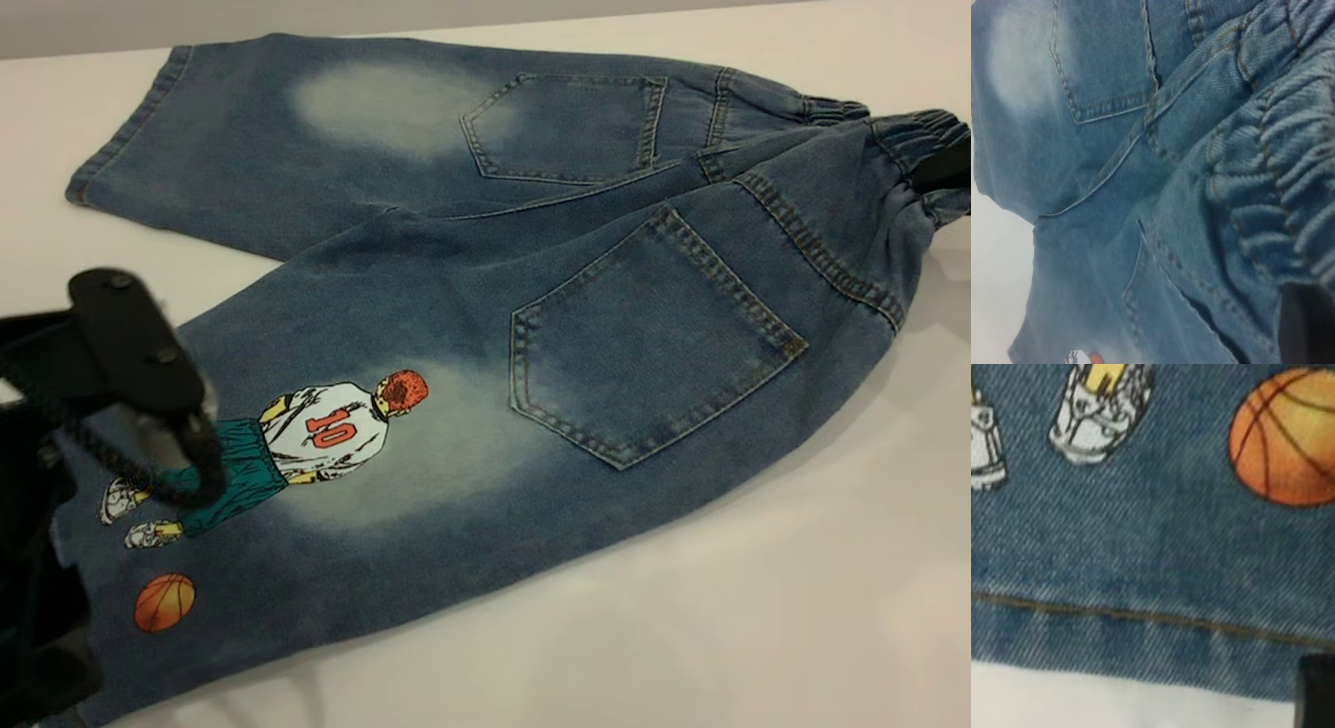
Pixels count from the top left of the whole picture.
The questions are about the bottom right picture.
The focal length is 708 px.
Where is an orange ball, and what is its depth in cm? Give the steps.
Location: (1306, 437)
Endpoints: (1304, 367), (1304, 505)
Apparent size = 505 − 367 = 138 px
Physical size ≈ 2.7 cm
Depth = focal length × physical size ÷ apparent size = 708 × 2.7 ÷ 138 = 13.9 cm
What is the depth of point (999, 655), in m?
0.15
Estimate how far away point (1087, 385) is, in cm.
13.1
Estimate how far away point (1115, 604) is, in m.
0.15
